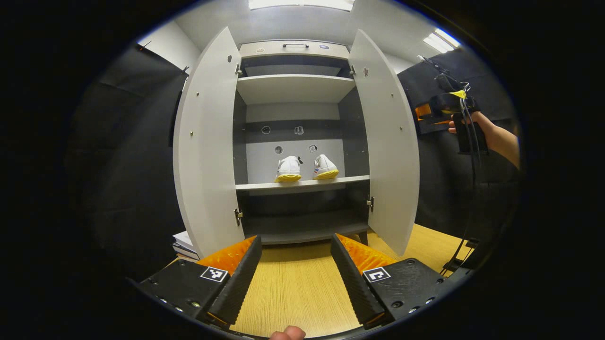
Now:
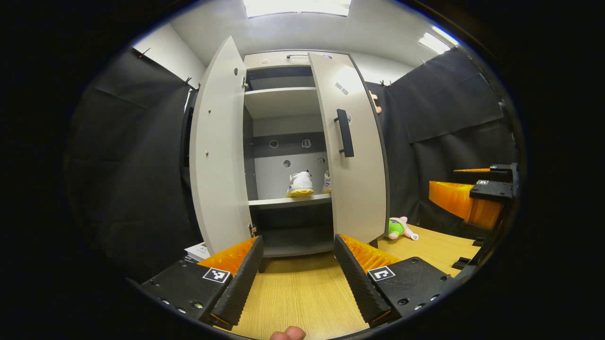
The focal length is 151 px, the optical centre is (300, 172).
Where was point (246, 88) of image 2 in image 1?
[239, 74]
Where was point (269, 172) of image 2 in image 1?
[260, 158]
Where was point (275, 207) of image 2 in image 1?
[265, 193]
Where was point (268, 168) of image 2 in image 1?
[259, 154]
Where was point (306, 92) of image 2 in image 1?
[301, 79]
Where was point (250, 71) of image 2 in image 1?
[245, 58]
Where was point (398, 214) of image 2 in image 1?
hidden
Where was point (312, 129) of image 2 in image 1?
[305, 116]
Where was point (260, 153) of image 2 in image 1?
[252, 138]
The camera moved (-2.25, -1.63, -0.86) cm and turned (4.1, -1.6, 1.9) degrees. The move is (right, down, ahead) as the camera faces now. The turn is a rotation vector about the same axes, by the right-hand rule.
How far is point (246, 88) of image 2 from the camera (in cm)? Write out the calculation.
In image 1: (239, 74)
Lens distortion: too large to triangulate
Depth by eye ≈ 47.4 cm
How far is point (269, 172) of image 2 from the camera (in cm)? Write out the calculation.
In image 1: (260, 158)
Lens distortion: small
Corrected for the turn = (260, 158) rotated by (-4.1, 1.6, -1.9) degrees = (264, 170)
Disparity in x = 264 − 269 = -5 px, too small to triangulate
Depth by eye ≈ 71.1 cm
